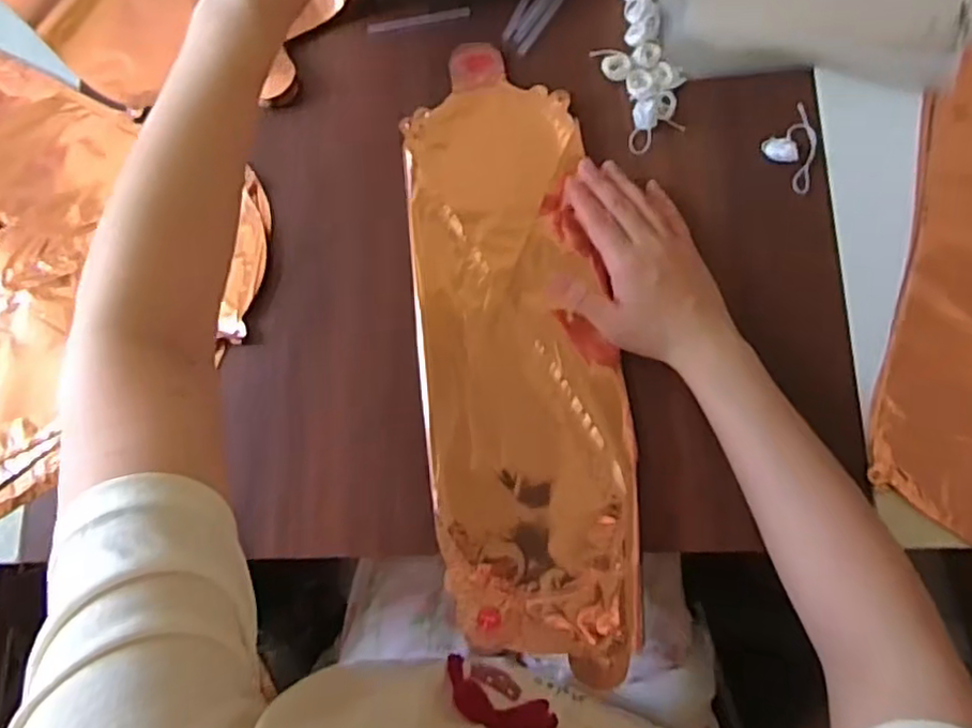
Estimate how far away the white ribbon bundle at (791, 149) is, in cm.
50.8
